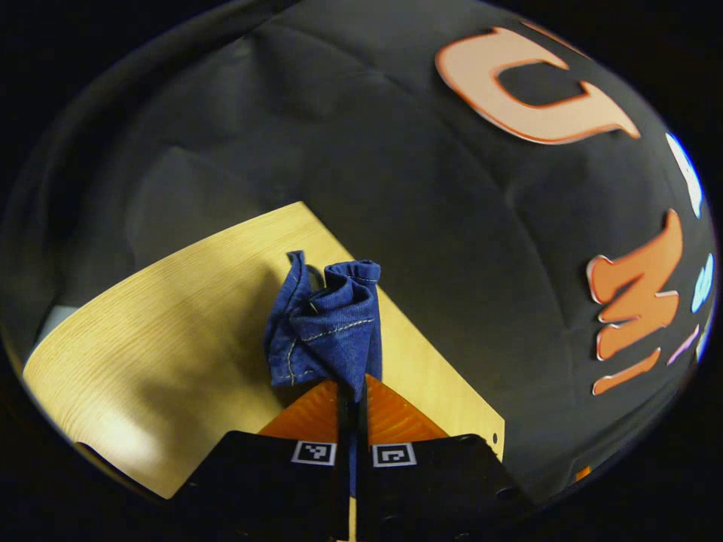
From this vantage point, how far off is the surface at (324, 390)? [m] About 0.117 meters.
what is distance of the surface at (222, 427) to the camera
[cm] About 15.8 centimeters.
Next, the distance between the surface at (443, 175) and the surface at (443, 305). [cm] About 29.6 centimeters.
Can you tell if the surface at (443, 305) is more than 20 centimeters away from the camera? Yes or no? Yes.
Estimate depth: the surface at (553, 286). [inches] About 13.8 inches.
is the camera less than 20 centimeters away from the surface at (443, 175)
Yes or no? No.
